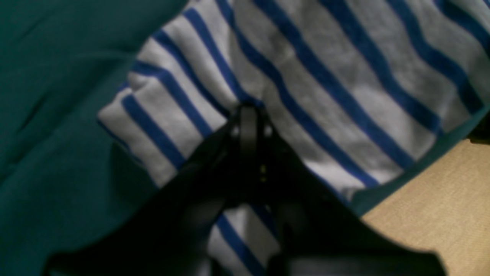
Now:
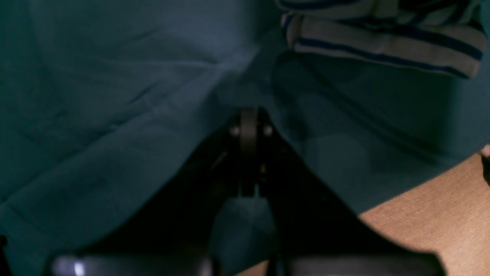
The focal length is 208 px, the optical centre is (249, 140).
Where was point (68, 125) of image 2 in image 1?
out of view
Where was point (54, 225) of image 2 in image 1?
out of view
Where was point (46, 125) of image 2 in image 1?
out of view
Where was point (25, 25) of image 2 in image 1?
out of view
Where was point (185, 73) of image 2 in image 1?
[74, 72]
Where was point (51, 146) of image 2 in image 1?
out of view
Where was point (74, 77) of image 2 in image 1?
out of view
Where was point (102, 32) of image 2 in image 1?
out of view
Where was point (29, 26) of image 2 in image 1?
out of view
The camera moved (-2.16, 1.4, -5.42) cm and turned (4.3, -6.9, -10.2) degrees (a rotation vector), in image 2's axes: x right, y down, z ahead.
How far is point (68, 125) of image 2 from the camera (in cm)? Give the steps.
Same point in image 1: out of view, so can't triangulate
Estimated depth ≈ 21.0 cm
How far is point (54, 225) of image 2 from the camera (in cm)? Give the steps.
Same point in image 1: out of view, so can't triangulate
Estimated depth ≈ 21.6 cm
